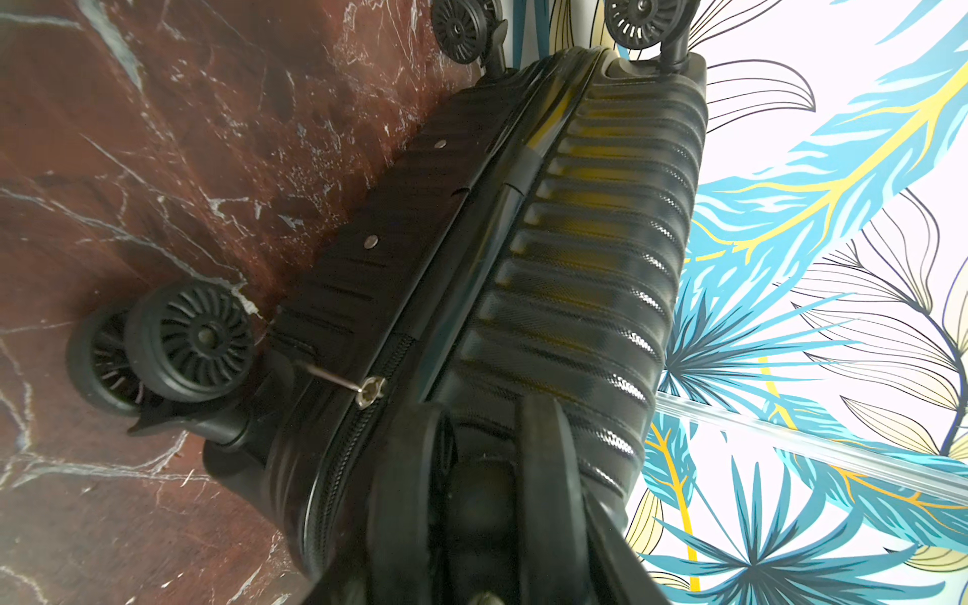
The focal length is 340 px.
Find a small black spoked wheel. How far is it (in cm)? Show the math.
Pixel: (640, 21)
Edges: (606, 24), (675, 24)
Apparent size = 675 - 606 = 69 px
Real size ≈ 4.2 cm
Depth = focal length * real size / apparent size = 340 * 4.2 / 69 = 20.7 cm
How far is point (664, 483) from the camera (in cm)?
72.8
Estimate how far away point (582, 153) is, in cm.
19.5
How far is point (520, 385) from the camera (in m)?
0.136
